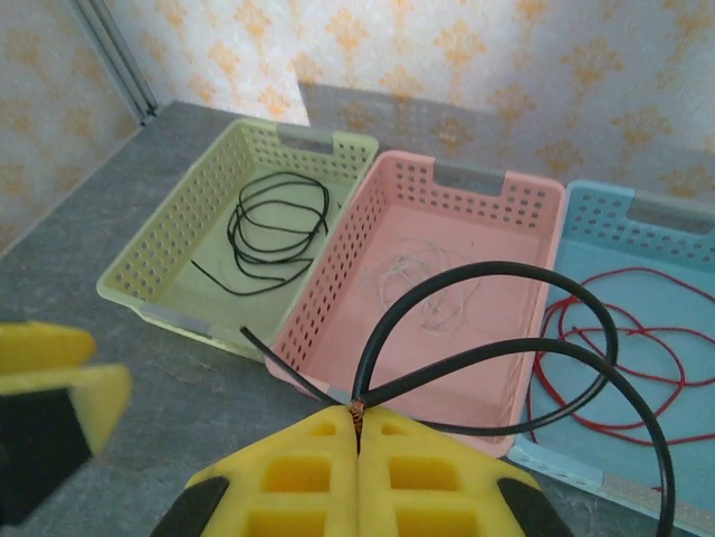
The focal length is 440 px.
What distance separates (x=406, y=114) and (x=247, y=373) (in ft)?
1.293

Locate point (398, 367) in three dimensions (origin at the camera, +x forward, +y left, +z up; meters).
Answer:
(0.441, -0.037, -0.103)

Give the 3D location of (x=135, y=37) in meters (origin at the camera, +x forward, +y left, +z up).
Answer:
(0.703, 0.368, 0.369)

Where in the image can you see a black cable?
(492, 266)

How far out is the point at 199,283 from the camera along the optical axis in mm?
527

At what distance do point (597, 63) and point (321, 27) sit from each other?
0.326 m

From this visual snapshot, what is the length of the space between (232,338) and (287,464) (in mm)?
335

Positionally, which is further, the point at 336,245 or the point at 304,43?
the point at 304,43

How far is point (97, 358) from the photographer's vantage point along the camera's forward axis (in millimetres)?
484

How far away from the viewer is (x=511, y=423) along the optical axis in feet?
1.053

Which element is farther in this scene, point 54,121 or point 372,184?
point 54,121

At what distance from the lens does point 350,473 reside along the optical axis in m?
0.065

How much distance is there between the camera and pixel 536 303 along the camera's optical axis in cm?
38.2

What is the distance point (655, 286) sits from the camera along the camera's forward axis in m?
0.466

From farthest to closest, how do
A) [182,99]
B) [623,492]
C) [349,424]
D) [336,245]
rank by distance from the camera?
[182,99], [336,245], [623,492], [349,424]

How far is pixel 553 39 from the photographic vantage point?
45.1cm

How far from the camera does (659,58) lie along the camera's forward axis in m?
0.425

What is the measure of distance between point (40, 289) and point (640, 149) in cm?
75.2
